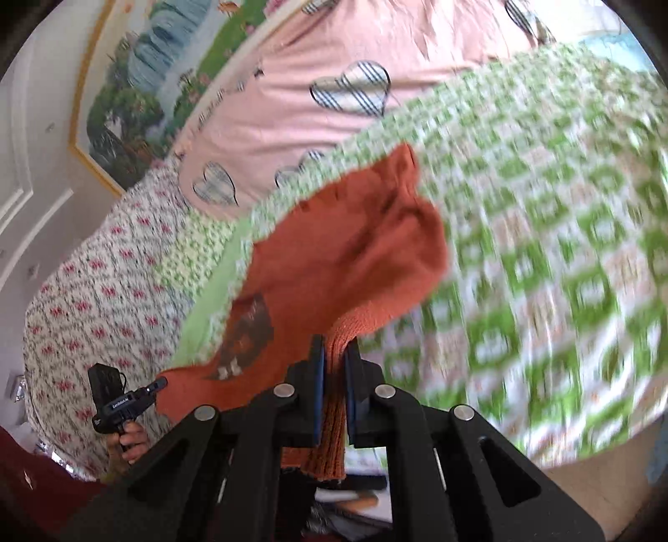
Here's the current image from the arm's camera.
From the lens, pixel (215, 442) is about 5.9 cm away.
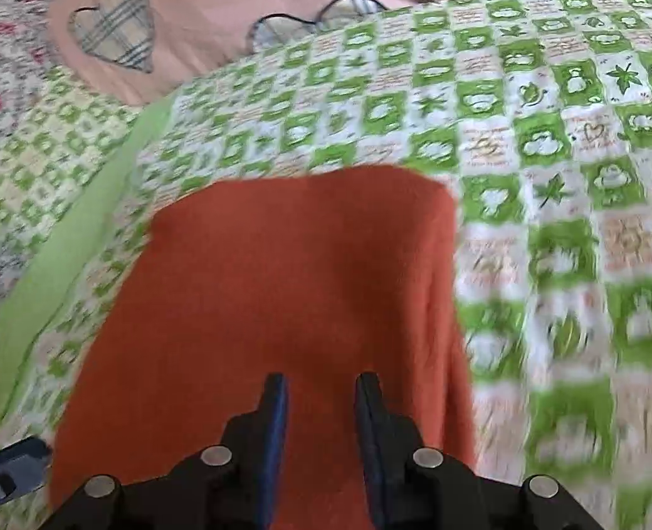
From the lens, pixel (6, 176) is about 48.1 cm away.
